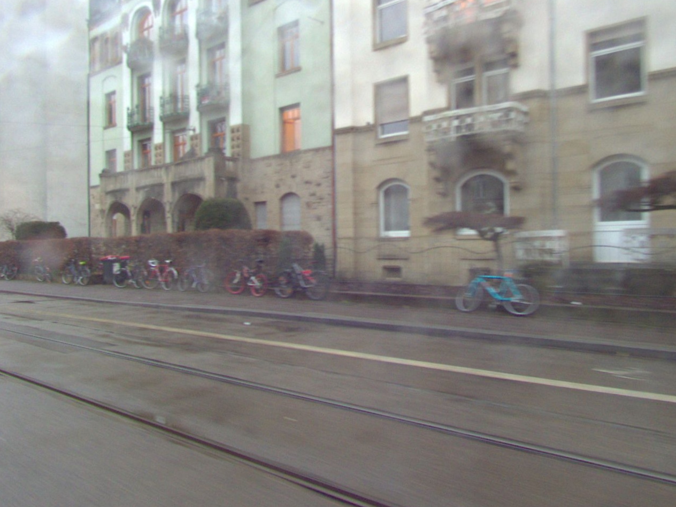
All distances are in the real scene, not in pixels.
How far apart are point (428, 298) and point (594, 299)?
3.35 metres

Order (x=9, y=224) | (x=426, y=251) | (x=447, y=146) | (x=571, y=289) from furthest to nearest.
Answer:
(x=9, y=224) > (x=426, y=251) > (x=447, y=146) > (x=571, y=289)

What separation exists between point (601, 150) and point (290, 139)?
534 inches

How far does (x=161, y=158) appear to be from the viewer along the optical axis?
27.5 meters

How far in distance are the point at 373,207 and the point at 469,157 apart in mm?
4292

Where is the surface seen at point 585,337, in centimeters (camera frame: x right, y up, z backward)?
(385, -126, -848)

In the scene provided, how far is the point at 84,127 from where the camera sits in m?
38.5

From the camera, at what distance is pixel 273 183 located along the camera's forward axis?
23150mm

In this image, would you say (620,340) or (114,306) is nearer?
(620,340)

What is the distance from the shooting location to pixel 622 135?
48.9ft

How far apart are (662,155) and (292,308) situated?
415 inches

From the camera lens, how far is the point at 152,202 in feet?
85.5

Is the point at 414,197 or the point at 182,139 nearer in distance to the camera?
the point at 414,197

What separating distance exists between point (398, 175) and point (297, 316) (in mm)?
9416

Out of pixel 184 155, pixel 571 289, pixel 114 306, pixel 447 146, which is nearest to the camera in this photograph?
pixel 571 289

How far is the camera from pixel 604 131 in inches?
598

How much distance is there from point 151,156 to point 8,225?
18.4 metres

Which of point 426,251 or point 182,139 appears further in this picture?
point 182,139

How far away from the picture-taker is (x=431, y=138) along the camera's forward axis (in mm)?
17177

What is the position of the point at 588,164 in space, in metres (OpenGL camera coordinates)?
(7.18, 2.49, -15.46)

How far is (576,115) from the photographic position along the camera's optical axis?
15631 millimetres

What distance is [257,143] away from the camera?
23.8 m

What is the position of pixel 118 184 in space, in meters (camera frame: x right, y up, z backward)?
(-11.40, 3.46, -27.26)
